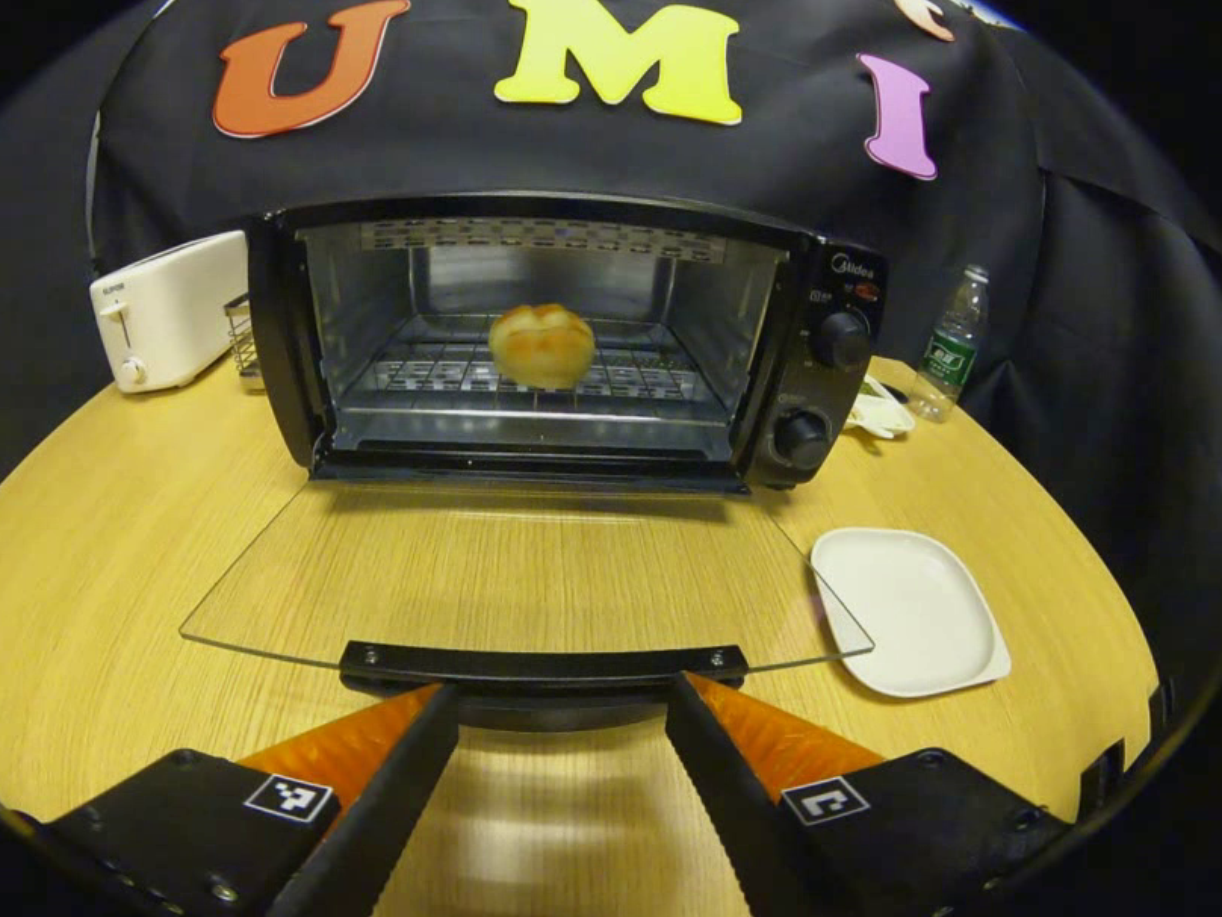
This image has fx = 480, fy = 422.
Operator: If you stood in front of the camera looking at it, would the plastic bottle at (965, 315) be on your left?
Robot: Yes.
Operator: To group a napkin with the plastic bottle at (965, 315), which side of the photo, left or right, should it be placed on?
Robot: Right.
